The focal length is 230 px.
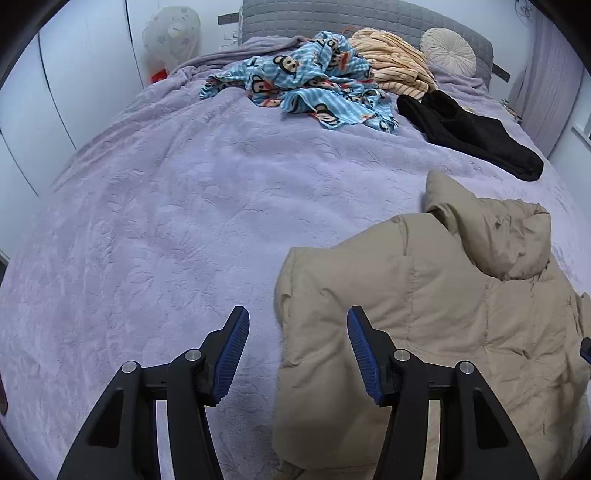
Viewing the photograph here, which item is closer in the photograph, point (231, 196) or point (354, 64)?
point (231, 196)

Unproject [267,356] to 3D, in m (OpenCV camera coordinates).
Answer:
(-0.022, 0.083, 0.163)

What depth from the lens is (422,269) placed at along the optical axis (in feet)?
0.552

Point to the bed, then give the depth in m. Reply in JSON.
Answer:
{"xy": [185, 207], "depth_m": 0.254}

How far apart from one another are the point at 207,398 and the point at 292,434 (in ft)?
0.283

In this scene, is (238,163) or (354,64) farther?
(354,64)

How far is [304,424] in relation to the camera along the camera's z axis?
0.111 metres

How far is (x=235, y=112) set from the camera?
1.285 feet

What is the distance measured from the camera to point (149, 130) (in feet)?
1.227

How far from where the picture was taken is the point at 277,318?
0.592 feet

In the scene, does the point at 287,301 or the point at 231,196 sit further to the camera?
the point at 231,196

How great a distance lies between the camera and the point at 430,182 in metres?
0.233

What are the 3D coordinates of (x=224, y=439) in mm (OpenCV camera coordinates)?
(-55, 145, 122)

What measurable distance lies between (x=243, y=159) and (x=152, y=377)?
30.1 centimetres

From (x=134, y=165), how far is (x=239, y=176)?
0.199 metres

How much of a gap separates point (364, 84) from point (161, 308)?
0.701m

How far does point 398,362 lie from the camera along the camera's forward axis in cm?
6.8

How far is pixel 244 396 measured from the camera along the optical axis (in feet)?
0.472
